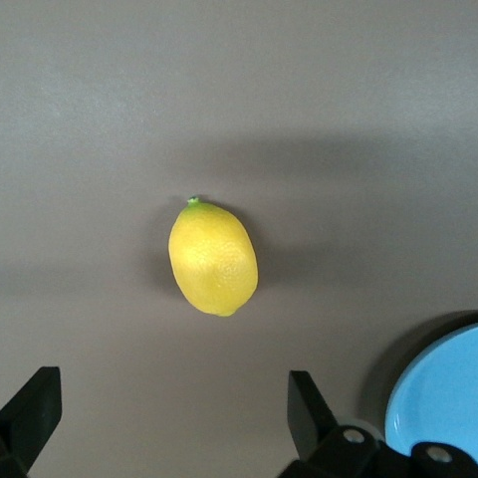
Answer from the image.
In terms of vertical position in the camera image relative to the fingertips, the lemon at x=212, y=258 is further up.
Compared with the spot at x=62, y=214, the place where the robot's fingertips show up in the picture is lower.
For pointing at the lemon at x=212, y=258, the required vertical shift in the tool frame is up.
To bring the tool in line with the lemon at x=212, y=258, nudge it right.
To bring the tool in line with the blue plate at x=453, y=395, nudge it right.
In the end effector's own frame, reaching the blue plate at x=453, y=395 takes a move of 9.8 inches right, 3.9 inches down and 7.4 inches forward.
